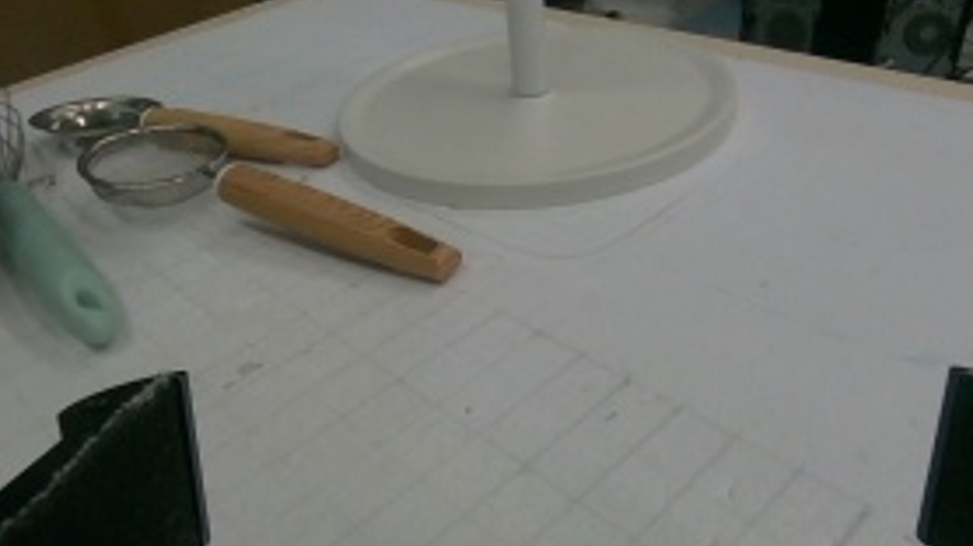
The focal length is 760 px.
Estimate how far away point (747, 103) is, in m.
0.392
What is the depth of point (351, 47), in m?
0.541
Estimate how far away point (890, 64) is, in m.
1.484
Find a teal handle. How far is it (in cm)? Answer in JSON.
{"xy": [61, 274], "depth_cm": 29.7}
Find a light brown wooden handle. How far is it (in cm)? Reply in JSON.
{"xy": [327, 218], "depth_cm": 30.9}
